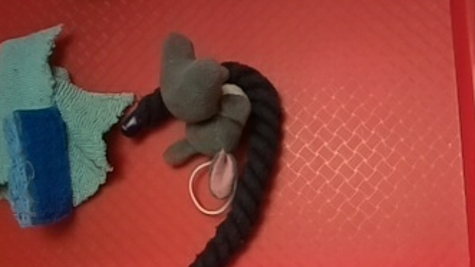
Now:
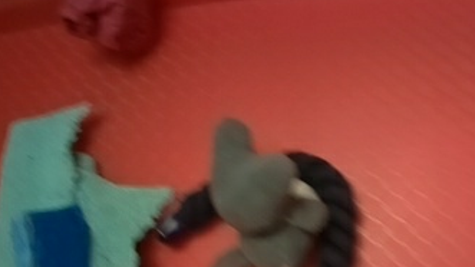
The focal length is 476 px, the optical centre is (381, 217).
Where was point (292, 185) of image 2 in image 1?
[225, 85]
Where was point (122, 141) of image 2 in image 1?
[91, 55]
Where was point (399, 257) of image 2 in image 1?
[315, 147]
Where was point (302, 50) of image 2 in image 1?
out of view
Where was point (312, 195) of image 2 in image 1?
[239, 93]
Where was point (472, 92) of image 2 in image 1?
[379, 14]
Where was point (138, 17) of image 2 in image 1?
out of view
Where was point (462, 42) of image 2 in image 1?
out of view
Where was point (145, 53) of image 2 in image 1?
out of view
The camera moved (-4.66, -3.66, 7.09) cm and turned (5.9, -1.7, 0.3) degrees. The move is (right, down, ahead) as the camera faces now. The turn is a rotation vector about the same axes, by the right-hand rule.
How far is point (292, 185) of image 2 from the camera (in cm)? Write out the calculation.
In image 1: (225, 85)
Lens distortion: small
Without the rotation = (225, 85) rotated by (-5.9, 1.7, -0.3) degrees = (243, 138)
Disparity in x = 243 - 292 = -49 px
Pixels from centre = 243 - 381 = -138 px
Depth = (focal length × move right - pixels from centre × move ahead) / disparity = (476 × (-4.66) - (-138) × 7.09) / (-49) = (-2218.16 - (-978.42)) / (-49) = -1239.74 / (-49) = 25.3 cm
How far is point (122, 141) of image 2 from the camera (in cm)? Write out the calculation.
In image 1: (91, 55)
Lens distortion: too large to triangulate
Estimated depth ≈ 28.9 cm
